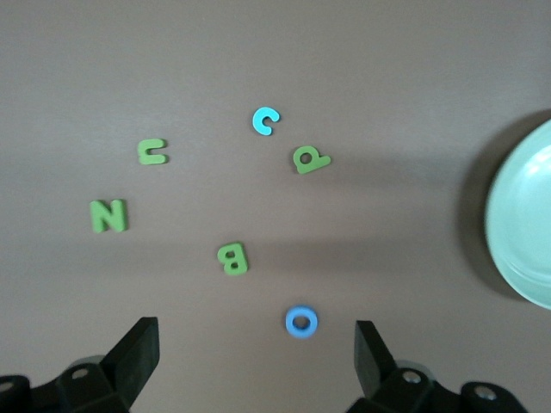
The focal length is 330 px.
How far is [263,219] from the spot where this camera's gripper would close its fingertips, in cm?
17.3

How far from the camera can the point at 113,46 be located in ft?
0.978

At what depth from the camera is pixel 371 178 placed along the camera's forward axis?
324 millimetres

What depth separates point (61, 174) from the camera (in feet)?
1.038

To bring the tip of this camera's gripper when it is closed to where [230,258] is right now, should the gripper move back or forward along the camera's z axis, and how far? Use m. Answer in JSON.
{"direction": "forward", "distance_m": 0.166}

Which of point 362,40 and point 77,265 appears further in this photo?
point 77,265

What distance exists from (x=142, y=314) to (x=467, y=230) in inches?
13.48

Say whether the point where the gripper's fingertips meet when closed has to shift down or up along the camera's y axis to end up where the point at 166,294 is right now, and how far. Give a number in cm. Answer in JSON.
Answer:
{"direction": "down", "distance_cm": 2.4}

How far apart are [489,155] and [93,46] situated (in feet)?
1.261

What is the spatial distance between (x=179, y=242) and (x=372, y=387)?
9.85 inches

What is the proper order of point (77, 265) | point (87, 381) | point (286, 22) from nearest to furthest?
point (87, 381) → point (286, 22) → point (77, 265)

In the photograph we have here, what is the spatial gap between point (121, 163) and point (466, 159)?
332 millimetres

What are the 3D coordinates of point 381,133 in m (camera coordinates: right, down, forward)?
(0.098, -0.073, 0.316)

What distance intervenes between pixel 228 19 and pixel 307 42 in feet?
0.242

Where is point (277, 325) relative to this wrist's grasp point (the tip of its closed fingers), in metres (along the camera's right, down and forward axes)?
(0.010, 0.058, 0.183)

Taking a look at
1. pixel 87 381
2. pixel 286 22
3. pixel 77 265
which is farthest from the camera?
pixel 77 265

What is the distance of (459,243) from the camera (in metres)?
0.336

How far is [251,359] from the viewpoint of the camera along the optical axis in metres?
0.353

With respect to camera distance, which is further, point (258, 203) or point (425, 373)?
point (258, 203)

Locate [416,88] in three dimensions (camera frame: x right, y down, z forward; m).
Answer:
(0.129, -0.114, 0.310)

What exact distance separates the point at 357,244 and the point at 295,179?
0.298 ft

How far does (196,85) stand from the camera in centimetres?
30.6

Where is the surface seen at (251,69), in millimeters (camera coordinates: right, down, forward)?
(-24, -129, 304)

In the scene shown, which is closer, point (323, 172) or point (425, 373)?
point (425, 373)

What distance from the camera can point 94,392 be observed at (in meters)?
0.095

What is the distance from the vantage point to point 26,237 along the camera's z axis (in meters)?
0.325

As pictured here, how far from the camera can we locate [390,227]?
13.08 inches
